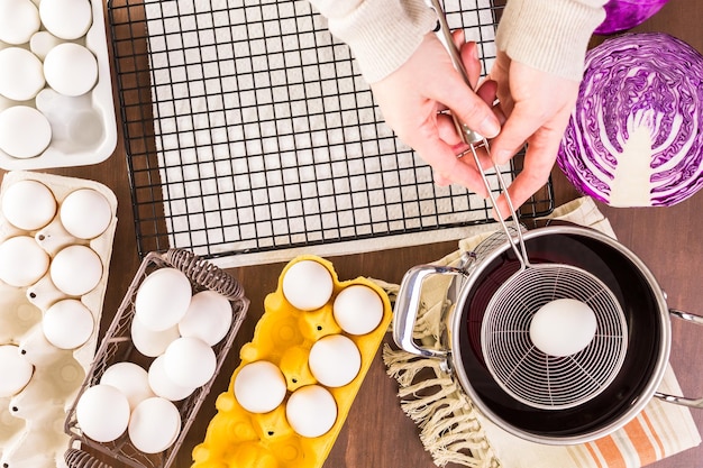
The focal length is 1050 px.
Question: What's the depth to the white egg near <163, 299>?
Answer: 989 mm.

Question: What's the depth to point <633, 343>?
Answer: 958 mm.

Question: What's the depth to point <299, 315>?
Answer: 1072 mm.

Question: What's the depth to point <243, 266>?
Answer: 1110 mm.

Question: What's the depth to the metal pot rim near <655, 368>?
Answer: 928 mm.

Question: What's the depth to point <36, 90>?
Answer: 1046 mm.

